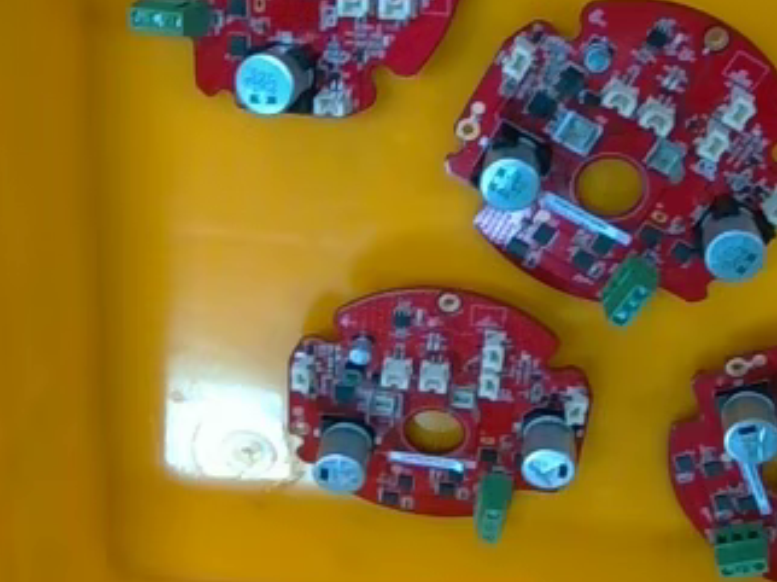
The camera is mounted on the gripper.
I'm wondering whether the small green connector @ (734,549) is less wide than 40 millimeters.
yes

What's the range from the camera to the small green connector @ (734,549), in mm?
301 millimeters

